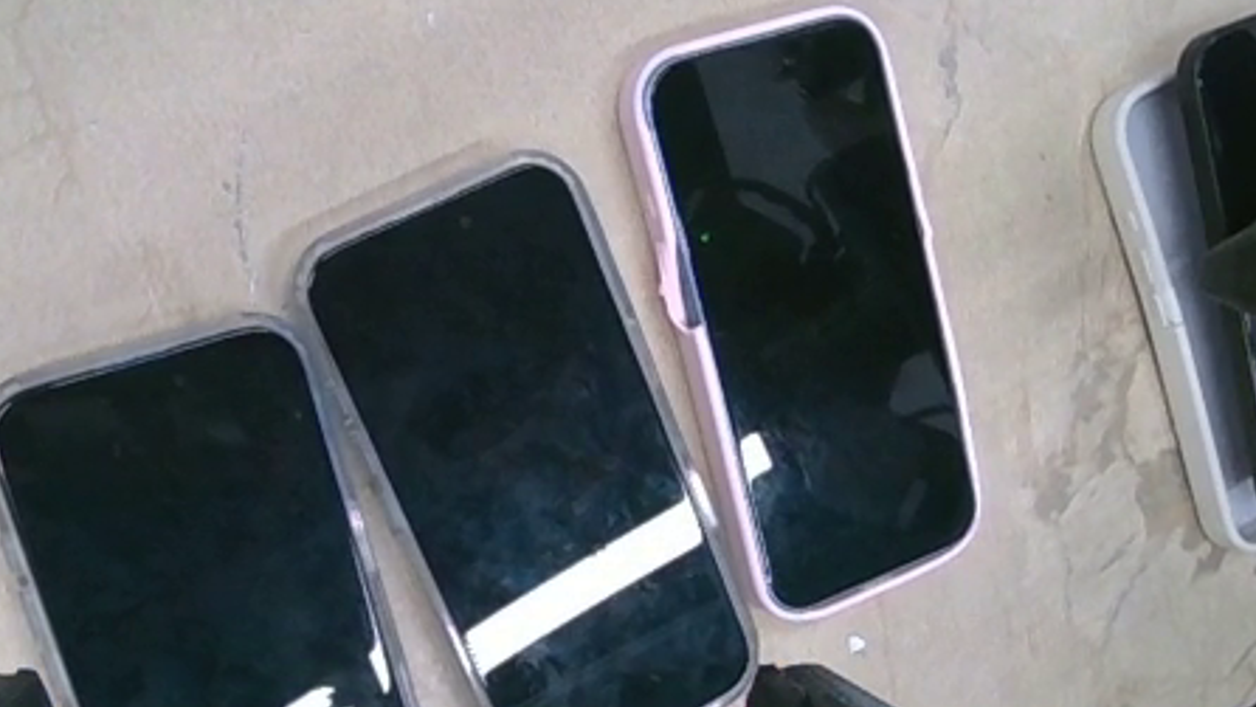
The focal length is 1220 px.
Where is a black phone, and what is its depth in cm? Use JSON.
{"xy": [770, 142], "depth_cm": 30.6}
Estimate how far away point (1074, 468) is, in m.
0.364
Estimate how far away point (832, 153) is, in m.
0.312
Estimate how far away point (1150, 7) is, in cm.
35.7
